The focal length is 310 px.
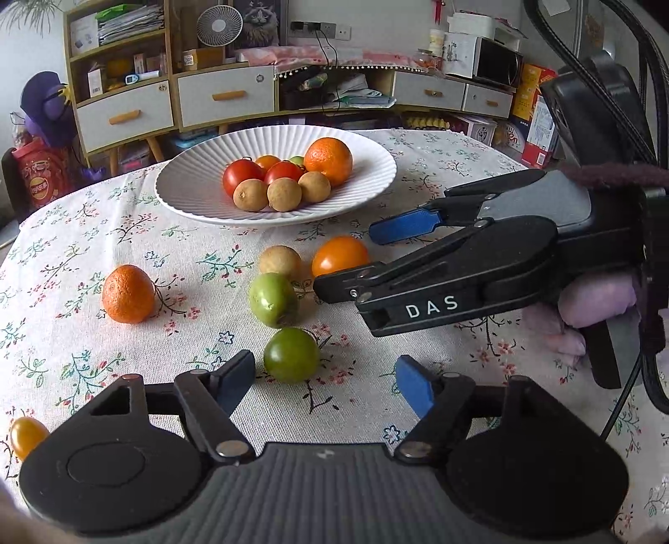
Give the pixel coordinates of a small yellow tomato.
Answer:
(26, 435)

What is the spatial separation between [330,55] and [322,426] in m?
1.291

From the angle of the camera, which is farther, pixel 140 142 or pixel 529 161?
pixel 529 161

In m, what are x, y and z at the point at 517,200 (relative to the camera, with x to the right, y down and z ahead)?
(0.093, -0.042, 0.126)

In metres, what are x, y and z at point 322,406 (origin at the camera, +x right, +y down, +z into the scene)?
(-0.001, 0.058, 0.143)

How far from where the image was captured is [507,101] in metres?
1.422

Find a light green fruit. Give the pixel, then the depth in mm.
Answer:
(272, 299), 162 mm

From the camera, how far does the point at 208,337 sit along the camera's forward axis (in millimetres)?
168

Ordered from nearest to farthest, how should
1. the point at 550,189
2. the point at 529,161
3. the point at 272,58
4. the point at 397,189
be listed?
the point at 550,189 < the point at 397,189 < the point at 272,58 < the point at 529,161

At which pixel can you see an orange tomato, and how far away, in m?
[339,256], 0.187 m

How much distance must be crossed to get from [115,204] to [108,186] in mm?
70

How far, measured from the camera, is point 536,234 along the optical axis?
92 mm

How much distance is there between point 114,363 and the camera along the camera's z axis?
0.149 meters

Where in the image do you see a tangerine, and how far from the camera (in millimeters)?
(127, 293), 156 millimeters

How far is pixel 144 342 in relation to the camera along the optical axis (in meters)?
0.161

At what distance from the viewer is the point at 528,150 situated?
4.830ft

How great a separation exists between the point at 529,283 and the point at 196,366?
0.160m

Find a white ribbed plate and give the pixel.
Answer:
(368, 190)

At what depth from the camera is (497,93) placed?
1356 millimetres

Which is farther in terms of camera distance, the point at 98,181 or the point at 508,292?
the point at 98,181

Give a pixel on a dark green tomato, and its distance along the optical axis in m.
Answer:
(291, 355), 0.141 m

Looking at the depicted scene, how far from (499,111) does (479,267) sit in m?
1.976

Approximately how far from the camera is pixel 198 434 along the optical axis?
6.6 cm
